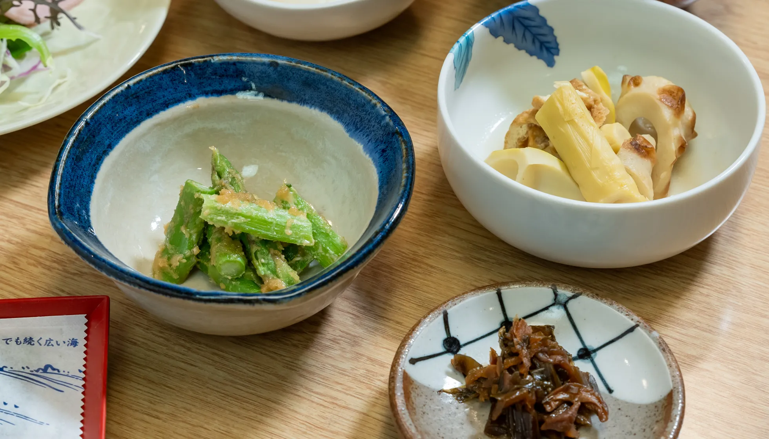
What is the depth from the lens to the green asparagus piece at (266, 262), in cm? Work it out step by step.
Edge pixels: (244, 233), (267, 291)
True size across the line of sight ≈ 2.3 cm
Size in the image = √((267 − 244)² + (291 − 233)²) = 62 px
Focal length ≈ 1710 px
Depth = focal length × true size / size in the image = 1710 × 2.3 / 62 = 63.4 cm
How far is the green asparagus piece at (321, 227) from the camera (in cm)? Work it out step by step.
Edge pixels: (275, 194), (339, 258)
True size across the line of sight ≈ 3.4 cm
Size in the image = √((339 − 275)² + (258 − 194)²) = 91 px
Depth = focal length × true size / size in the image = 1710 × 3.4 / 91 = 63.9 cm
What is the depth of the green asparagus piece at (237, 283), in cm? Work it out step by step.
Edge pixels: (198, 256), (260, 292)
True size across the line of sight ≈ 2.7 cm
Size in the image = √((260 − 198)² + (292 − 256)²) = 72 px
Depth = focal length × true size / size in the image = 1710 × 2.7 / 72 = 64.1 cm
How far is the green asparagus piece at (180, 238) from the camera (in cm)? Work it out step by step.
Edge pixels: (201, 184), (166, 281)
True size across the line of sight ≈ 3.9 cm
Size in the image = √((201 − 166)² + (281 − 184)²) = 103 px
Depth = focal length × true size / size in the image = 1710 × 3.9 / 103 = 64.7 cm
